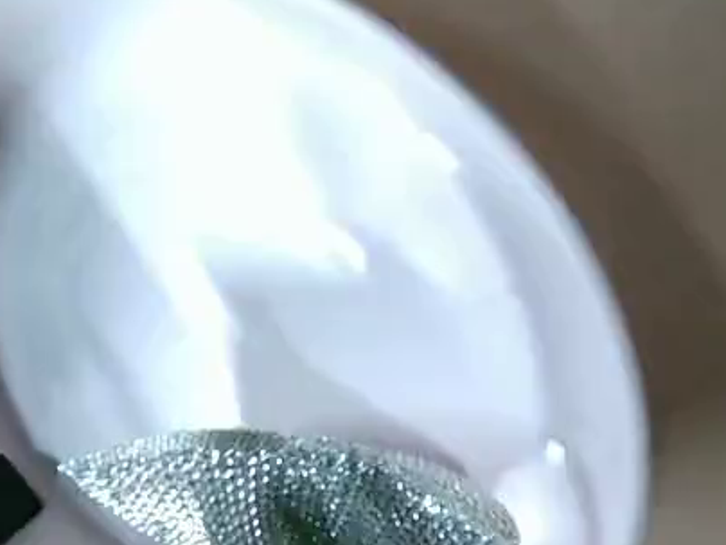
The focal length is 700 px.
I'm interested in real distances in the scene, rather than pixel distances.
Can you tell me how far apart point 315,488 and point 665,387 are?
2.55 inches

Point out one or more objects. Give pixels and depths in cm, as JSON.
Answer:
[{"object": "silver sponge", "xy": [297, 517], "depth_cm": 12.6}, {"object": "pink plate", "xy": [225, 225], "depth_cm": 14.4}]

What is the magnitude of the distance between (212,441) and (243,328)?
0.105ft

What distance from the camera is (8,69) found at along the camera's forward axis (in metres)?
0.142

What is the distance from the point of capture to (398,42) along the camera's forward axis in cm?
10.4

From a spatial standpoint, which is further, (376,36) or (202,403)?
(202,403)

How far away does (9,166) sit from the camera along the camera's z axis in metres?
0.161

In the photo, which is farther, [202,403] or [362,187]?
[202,403]

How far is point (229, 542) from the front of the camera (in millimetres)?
128

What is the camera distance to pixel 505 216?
114mm

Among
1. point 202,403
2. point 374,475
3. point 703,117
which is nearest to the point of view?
point 703,117

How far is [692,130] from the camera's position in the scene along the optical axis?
0.103 metres

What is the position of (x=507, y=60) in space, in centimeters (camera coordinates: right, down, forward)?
(2.2, -3.2, 11.0)

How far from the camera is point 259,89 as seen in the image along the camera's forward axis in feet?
0.420

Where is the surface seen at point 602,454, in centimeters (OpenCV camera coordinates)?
(4.2, 3.2, 12.0)

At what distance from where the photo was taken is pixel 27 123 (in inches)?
6.03

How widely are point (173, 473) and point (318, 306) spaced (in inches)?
1.71

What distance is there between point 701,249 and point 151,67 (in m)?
0.102
